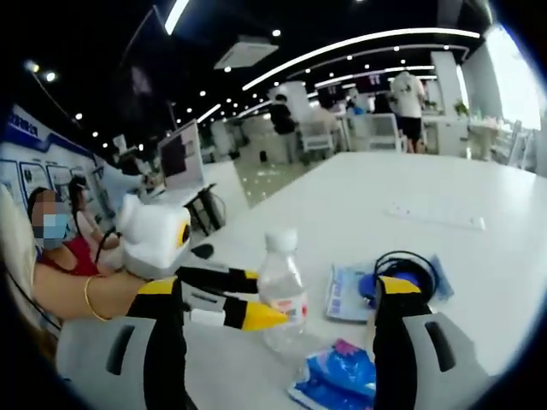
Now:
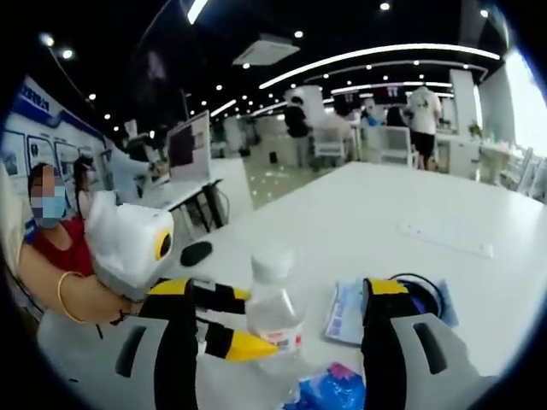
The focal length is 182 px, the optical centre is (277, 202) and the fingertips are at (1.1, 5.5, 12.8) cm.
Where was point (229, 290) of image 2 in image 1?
[241, 272]
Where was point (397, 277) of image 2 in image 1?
[388, 255]
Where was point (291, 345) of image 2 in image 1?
[299, 316]
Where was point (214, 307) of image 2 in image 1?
[228, 289]
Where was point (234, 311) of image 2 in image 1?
[246, 291]
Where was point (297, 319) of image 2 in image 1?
[303, 288]
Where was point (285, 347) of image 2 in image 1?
[293, 317]
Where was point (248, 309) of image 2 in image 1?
[260, 285]
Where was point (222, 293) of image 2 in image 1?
[234, 276]
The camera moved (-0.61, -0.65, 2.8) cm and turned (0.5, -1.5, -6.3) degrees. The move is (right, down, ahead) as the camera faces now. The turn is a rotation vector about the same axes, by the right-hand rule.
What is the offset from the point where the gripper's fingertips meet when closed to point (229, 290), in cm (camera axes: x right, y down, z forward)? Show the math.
In image 1: (241, 272)
Lens distortion: too large to triangulate
Depth ≈ 17.9 cm
Right of the camera ≈ -5.3 cm
Down from the camera ≈ 9.8 cm
Offset = (right, down, depth) − fingertips = (-5.3, 9.8, 17.9) − (1.1, 5.5, 12.8) = (-6.4, 4.3, 5.1) cm
If I closed now, would that point be between the fingertips? no
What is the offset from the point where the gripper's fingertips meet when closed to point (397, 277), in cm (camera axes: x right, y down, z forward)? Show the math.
In image 1: (388, 255)
Lens distortion: too large to triangulate
Depth ≈ 25.3 cm
Right of the camera ≈ 21.5 cm
Down from the camera ≈ 13.5 cm
Offset = (right, down, depth) − fingertips = (21.5, 13.5, 25.3) − (1.1, 5.5, 12.8) = (20.4, 8.0, 12.5) cm
If I closed now, would that point be between the fingertips? no
